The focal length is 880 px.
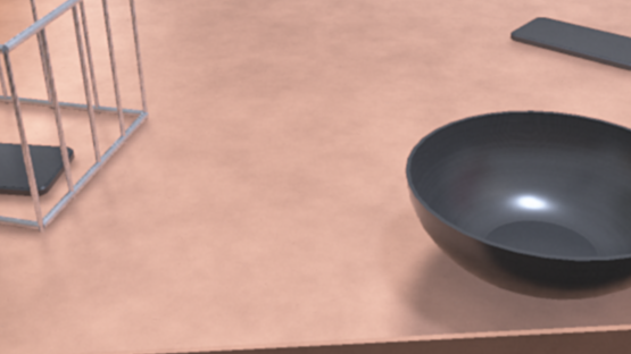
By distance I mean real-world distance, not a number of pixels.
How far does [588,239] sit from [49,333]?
1.281ft

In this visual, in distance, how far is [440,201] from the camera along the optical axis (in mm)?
667

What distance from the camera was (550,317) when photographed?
59.1cm

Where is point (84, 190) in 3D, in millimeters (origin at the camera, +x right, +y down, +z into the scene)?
(-196, 11, 736)

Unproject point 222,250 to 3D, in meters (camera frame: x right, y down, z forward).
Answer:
(-0.070, 0.055, 0.659)

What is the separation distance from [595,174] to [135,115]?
0.424 meters

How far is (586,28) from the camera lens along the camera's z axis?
1004 millimetres

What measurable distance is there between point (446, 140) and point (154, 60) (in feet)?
1.364

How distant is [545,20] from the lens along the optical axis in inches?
40.47

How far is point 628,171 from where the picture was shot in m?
0.672

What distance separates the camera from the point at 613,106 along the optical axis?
856 millimetres

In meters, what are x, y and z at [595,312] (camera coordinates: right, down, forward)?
(0.185, 0.090, 0.595)

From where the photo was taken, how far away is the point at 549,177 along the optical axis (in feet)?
2.294

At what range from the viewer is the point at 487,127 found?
69.7 centimetres

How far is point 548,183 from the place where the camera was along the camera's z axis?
0.698 m
